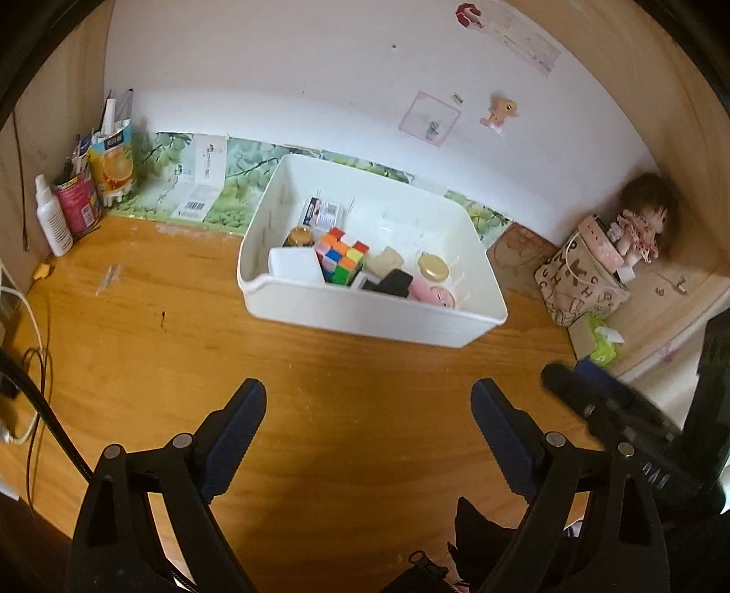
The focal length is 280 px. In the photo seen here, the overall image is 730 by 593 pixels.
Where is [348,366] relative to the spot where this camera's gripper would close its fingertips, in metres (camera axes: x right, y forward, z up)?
(-0.019, 0.176, -0.034)

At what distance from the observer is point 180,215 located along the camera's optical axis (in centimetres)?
34.5

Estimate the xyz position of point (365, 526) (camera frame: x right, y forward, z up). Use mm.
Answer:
(0, 210, -215)

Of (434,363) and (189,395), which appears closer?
(189,395)

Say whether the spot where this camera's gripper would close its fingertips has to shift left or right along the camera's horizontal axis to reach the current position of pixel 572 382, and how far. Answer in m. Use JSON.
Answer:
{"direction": "right", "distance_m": 0.110}

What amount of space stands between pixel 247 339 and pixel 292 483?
0.157 m

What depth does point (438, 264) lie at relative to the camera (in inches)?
17.40

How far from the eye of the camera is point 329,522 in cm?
20.4

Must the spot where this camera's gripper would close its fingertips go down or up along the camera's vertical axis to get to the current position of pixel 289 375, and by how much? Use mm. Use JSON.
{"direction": "down", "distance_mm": 38}

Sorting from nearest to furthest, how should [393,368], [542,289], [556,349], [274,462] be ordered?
[274,462] < [393,368] < [556,349] < [542,289]

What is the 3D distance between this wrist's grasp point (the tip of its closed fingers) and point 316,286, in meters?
0.135

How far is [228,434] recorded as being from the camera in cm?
7.5

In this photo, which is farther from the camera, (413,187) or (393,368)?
(413,187)

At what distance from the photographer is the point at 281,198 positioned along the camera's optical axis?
1.341ft

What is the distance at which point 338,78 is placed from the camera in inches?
11.20

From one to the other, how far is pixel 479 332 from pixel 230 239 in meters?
0.355

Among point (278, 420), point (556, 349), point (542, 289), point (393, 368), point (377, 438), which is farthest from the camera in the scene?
point (542, 289)

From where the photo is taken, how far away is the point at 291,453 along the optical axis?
23.3 centimetres

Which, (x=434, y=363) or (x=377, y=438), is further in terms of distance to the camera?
(x=434, y=363)

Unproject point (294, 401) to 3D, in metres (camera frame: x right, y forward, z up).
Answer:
(-0.071, 0.265, -0.097)

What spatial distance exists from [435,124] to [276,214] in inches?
10.80

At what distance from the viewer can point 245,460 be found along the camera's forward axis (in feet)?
0.700

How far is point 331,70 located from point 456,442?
0.498m

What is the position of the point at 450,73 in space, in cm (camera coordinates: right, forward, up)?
(11.5, 27.2, 31.5)

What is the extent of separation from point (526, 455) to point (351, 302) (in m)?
0.222

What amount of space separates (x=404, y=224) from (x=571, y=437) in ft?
1.620

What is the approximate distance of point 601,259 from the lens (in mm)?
403
